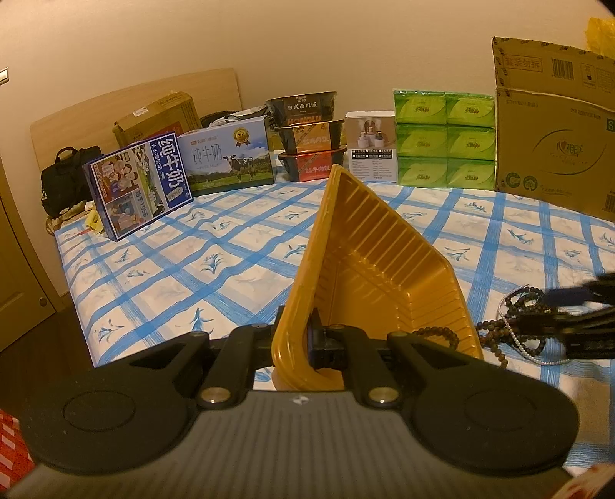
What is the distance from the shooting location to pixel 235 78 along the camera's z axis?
166.4cm

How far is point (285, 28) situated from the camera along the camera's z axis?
4.221 ft

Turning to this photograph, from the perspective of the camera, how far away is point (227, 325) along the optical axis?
0.345m

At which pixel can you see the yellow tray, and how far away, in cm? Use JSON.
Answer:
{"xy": [368, 276], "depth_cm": 31.9}

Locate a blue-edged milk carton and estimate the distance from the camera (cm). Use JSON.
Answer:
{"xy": [140, 184], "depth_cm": 67.2}

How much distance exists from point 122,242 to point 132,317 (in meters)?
0.342

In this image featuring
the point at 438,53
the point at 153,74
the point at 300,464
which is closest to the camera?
the point at 300,464

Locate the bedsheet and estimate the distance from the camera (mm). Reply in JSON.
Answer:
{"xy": [184, 268], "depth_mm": 480}

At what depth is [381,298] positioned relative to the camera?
306 mm

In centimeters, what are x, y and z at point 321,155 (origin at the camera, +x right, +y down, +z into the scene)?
(6.1, -25.0, 78.9)

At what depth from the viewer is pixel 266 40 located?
4.577 ft

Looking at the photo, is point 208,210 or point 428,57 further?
point 428,57

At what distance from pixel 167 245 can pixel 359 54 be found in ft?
4.100

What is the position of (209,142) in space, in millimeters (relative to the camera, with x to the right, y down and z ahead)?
(-267, -299, 781)

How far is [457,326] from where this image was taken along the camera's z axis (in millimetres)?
261

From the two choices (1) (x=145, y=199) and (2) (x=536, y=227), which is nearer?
(2) (x=536, y=227)

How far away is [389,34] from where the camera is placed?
40.27 inches

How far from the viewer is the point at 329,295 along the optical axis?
0.249 m

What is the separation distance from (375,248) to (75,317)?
157.2 cm

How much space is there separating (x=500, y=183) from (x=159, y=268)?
0.799 meters

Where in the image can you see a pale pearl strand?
[516,341]
